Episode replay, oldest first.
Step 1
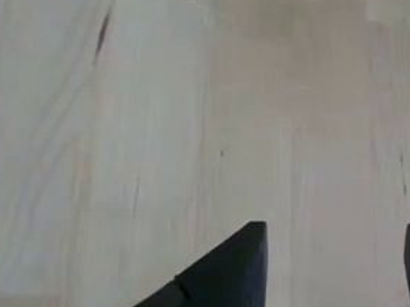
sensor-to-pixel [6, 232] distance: 211 mm.
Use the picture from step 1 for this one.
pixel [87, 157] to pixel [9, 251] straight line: 50 mm.
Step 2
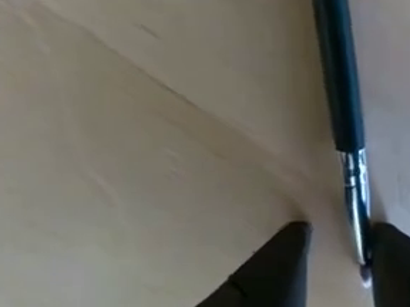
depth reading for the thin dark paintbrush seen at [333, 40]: 80 mm.
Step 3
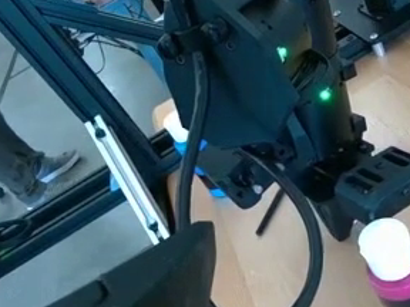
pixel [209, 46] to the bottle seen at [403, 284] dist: 157 mm.
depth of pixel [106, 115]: 530 mm.
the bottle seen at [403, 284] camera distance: 229 mm.
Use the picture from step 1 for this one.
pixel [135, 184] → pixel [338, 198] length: 101 mm.
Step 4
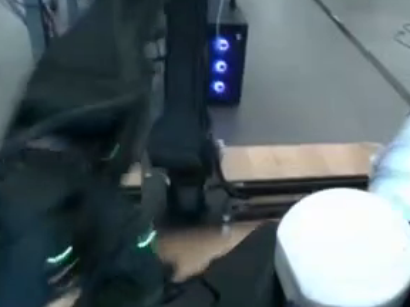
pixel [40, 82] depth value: 327 mm.
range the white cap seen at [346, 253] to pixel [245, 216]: 612 mm.
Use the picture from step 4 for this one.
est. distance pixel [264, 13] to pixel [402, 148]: 3379 mm.
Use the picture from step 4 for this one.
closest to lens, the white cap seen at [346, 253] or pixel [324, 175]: The white cap seen at [346, 253].
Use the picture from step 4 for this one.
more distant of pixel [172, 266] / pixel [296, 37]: Pixel [296, 37].
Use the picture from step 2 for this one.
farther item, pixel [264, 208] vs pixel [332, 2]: Pixel [264, 208].
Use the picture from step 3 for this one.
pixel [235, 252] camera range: 423 mm.
